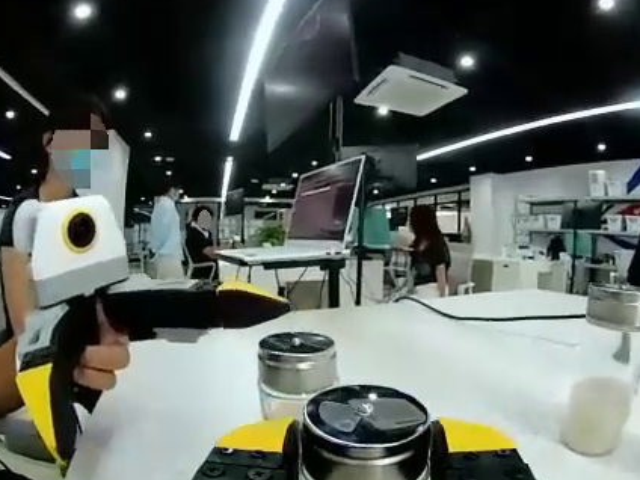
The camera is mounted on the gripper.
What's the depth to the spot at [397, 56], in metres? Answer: approx. 2.628 metres
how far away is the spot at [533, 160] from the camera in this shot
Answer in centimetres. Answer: approx. 460.1 centimetres
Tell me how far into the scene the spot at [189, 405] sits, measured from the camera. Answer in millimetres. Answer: approx. 244 millimetres
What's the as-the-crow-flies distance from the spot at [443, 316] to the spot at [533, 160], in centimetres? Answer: approx. 553.9 centimetres
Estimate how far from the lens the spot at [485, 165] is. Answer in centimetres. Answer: approx. 512.4 centimetres
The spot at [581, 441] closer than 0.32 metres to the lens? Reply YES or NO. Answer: YES
